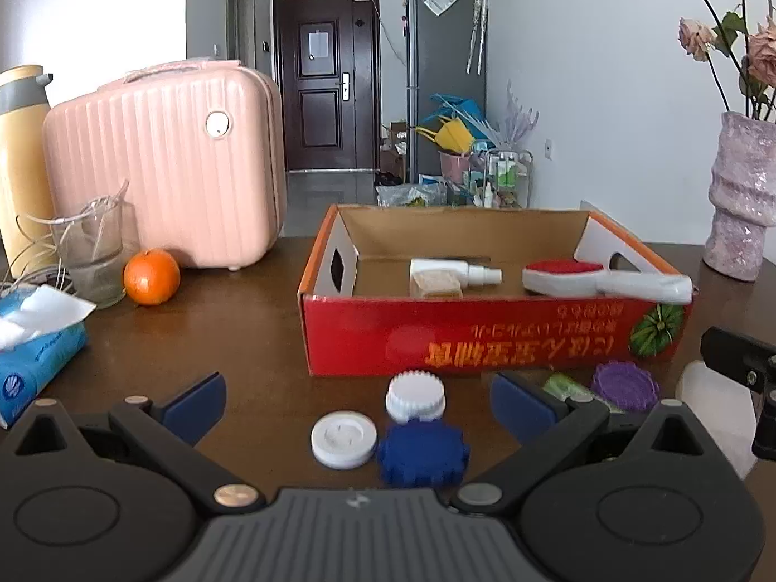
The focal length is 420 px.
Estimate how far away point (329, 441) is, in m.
0.24
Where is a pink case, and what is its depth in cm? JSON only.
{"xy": [160, 168], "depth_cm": 41.4}
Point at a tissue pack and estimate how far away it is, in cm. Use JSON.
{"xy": [7, 357], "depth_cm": 23.4}
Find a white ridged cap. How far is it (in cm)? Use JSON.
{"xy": [416, 396], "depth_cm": 26.4}
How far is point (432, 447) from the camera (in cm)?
22.1
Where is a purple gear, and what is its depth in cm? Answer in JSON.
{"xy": [625, 386], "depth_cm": 24.6}
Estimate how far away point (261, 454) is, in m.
0.24
